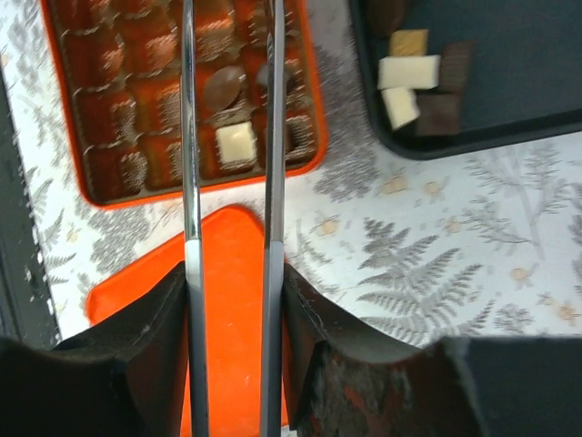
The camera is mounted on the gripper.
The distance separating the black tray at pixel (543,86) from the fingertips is 26.5 centimeters.
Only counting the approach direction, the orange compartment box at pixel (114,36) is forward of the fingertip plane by 20.4 centimeters.
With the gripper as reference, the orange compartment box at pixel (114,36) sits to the left.
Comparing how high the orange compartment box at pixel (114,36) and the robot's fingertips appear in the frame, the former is higher.
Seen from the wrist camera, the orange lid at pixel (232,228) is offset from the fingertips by 0.4 centimeters left.
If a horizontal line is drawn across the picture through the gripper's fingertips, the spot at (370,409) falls below it.
